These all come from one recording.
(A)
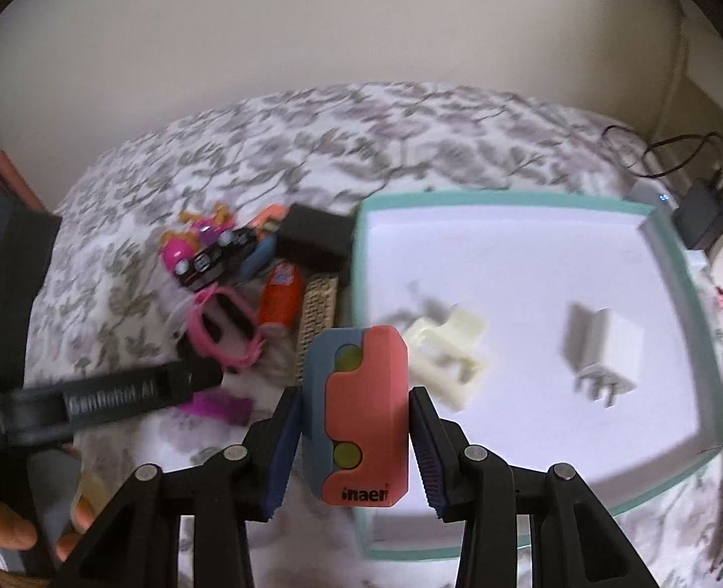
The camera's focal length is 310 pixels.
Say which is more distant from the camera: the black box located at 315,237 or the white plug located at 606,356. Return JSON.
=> {"result": "black box"}
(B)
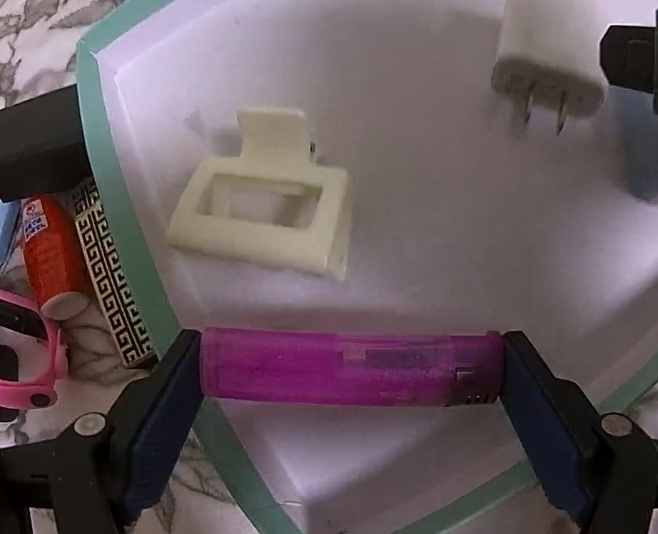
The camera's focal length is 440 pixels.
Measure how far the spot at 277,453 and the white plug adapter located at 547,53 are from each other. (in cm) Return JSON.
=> {"result_cm": 15.8}
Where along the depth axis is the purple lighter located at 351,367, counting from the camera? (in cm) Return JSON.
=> {"result_cm": 10.8}
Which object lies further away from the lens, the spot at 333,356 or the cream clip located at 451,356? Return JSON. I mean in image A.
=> {"result": "cream clip located at 451,356"}
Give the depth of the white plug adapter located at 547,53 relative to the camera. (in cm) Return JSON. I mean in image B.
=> {"result_cm": 11.6}
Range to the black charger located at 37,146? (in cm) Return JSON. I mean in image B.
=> {"result_cm": 13.9}
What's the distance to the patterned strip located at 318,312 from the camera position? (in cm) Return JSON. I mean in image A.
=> {"result_cm": 19.5}
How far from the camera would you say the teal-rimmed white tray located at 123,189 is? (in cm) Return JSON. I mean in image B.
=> {"result_cm": 14.4}
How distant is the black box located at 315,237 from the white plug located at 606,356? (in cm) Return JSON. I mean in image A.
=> {"result_cm": 19.8}
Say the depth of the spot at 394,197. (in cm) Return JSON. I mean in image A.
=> {"result_cm": 22.1}
